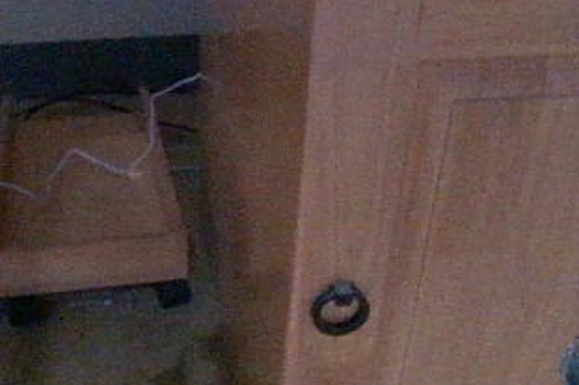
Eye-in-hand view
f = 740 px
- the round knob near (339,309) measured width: 4.0 cm
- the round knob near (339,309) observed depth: 50.9 cm
